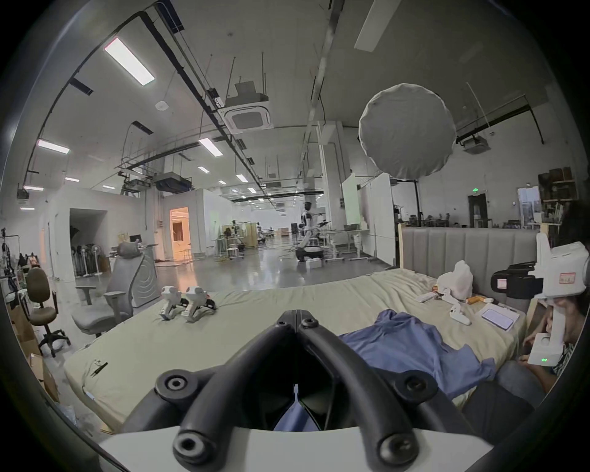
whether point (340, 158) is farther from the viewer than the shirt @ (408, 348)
yes
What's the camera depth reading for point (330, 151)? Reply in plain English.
6.06 m or so.
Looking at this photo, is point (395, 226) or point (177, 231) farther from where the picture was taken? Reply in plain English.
Point (177, 231), it's more distant.
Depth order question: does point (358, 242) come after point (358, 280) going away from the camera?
yes
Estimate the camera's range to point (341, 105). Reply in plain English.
Approximately 4.64 m.
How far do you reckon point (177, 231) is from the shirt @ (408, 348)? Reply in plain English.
Estimated: 8.18 m.
